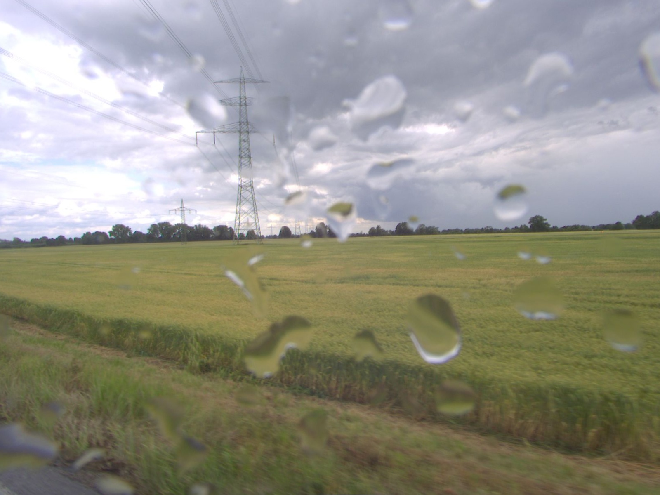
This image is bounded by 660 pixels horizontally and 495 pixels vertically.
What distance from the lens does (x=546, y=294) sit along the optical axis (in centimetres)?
1529

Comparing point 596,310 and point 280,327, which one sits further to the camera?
point 596,310

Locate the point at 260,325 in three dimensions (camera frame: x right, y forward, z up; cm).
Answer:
(-175, 1036, -190)

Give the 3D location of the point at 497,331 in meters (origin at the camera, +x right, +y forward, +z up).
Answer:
(3.96, 9.38, -1.91)

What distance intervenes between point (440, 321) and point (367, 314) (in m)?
2.23

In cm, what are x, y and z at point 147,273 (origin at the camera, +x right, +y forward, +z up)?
(-1386, 3143, -190)

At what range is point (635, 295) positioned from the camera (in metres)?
14.1

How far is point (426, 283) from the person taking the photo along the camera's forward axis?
755 inches

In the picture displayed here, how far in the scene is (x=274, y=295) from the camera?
16326 millimetres

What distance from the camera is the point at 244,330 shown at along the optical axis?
9.64m

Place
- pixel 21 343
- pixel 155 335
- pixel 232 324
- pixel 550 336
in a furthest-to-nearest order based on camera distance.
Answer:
pixel 232 324 > pixel 155 335 > pixel 550 336 > pixel 21 343

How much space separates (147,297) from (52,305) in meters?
3.35

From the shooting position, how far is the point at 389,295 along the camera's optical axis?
15.9 meters

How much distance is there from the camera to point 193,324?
10.2 meters

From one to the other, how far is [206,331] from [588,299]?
1270 cm

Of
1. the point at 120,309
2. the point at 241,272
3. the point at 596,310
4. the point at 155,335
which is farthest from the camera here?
the point at 241,272

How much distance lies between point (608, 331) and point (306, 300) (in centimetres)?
941

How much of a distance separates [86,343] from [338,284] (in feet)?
39.2

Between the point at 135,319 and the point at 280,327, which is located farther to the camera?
the point at 135,319

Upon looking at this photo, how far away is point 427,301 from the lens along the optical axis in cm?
1396

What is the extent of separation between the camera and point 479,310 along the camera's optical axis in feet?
39.0

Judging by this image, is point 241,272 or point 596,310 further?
point 241,272

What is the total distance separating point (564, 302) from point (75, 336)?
48.8ft
